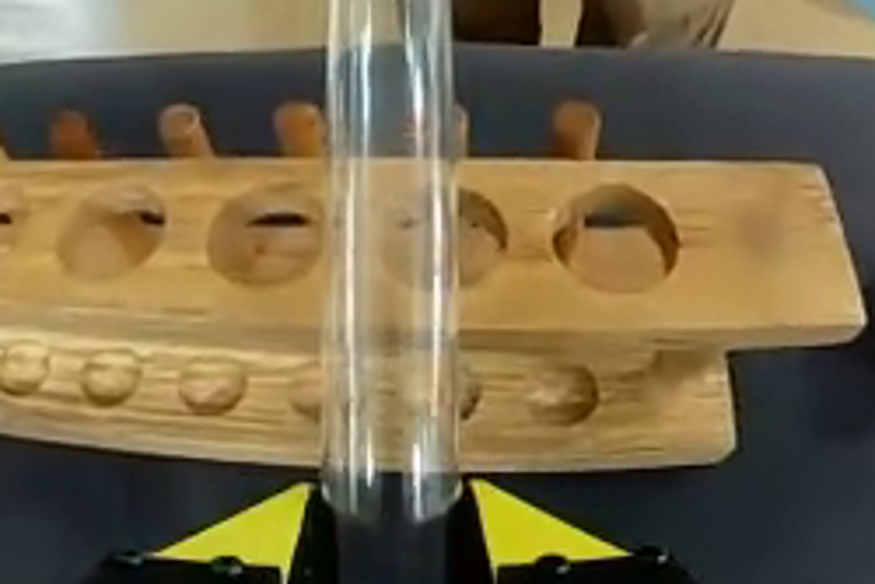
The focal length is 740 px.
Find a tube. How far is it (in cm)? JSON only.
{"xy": [393, 141], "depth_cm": 10.9}
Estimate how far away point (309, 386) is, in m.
0.183
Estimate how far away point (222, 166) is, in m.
0.136
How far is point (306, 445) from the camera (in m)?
0.178
